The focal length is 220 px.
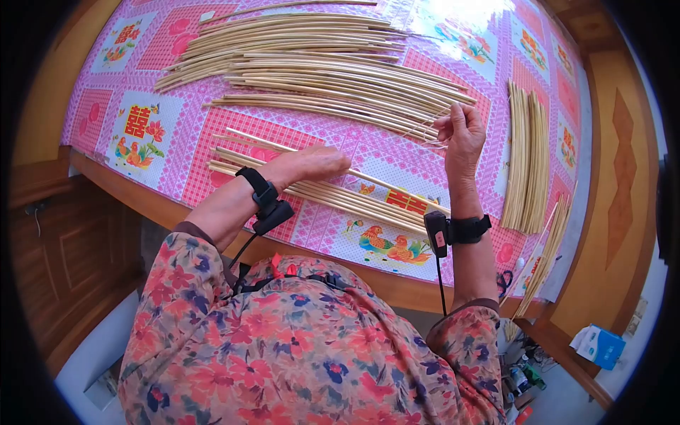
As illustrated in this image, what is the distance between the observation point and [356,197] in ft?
1.532

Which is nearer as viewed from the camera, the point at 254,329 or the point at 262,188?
the point at 254,329

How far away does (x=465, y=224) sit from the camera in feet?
0.933

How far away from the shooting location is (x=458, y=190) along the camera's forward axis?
0.933 feet

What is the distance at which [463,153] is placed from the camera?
26.2 cm

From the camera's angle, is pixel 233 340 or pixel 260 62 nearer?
pixel 233 340

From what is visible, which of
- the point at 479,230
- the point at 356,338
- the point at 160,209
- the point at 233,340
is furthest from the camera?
the point at 160,209

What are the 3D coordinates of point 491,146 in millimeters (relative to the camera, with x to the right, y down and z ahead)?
(430, -181, 492)

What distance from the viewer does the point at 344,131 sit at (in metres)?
0.444

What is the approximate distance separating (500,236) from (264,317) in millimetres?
681

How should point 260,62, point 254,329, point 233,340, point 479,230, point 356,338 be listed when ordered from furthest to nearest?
point 260,62, point 479,230, point 356,338, point 254,329, point 233,340

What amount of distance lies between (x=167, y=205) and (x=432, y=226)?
0.590 metres

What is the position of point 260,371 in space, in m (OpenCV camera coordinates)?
(-0.063, 0.127, 0.128)

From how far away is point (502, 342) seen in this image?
1.547 metres

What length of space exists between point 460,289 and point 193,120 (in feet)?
2.123

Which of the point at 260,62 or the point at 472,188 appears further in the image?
the point at 260,62

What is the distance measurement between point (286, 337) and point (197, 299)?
94 millimetres

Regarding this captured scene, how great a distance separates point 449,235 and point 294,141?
13.73 inches

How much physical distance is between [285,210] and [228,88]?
1.068 ft

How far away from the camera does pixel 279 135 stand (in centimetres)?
43.0

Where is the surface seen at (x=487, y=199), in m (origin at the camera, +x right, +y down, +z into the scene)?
(0.416, -0.032, 0.516)

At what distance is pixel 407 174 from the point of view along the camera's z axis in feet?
1.567

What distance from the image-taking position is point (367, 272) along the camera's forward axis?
51.1 centimetres
